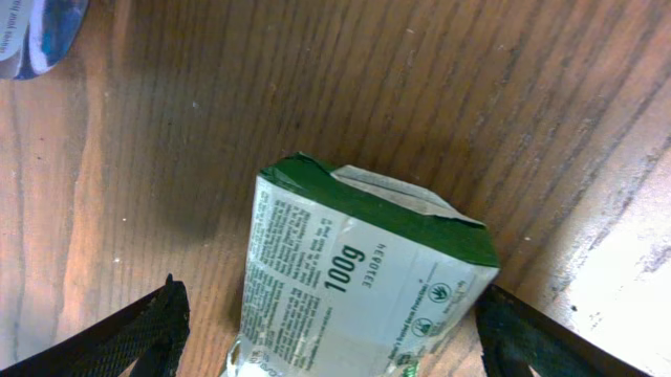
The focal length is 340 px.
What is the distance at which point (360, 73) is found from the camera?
91 millimetres

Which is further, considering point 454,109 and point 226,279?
point 226,279

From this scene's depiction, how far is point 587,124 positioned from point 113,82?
14.3 cm

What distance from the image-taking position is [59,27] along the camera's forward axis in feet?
0.36

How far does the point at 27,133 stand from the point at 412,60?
157 mm

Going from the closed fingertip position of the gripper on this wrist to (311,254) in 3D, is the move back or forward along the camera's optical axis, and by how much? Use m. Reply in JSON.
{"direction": "back", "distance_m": 0.020}

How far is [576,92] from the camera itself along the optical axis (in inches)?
3.00

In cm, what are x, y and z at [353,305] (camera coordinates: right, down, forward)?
(0.5, 2.6, 7.6)

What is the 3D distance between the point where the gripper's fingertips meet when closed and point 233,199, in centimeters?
5.0

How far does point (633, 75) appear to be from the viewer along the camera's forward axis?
72 millimetres

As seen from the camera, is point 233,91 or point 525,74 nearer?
point 525,74

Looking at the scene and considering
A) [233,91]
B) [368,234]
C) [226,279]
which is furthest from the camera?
[226,279]

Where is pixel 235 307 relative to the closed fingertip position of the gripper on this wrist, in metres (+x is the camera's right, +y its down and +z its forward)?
(-0.036, 0.011, 0.034)

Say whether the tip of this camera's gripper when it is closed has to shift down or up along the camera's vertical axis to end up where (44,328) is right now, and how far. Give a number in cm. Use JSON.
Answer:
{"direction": "down", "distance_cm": 3.9}

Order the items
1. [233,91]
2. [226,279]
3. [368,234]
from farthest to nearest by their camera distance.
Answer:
1. [226,279]
2. [233,91]
3. [368,234]

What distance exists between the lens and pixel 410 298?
0.236ft

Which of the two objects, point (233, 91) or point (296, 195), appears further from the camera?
point (233, 91)

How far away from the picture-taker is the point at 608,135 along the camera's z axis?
0.08 metres

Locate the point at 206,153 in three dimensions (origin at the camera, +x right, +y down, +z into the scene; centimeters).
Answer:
(-4.2, -1.1, 11.4)

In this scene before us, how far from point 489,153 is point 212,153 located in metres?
0.08

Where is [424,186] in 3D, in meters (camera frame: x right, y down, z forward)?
(0.025, 0.000, 0.093)

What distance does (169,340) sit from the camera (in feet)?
0.28

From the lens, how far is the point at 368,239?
0.07 meters

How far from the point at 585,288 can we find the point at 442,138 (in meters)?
0.05

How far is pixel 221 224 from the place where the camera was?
0.12m

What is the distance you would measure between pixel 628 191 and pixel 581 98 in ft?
0.08

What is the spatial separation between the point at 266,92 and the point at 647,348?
122 millimetres
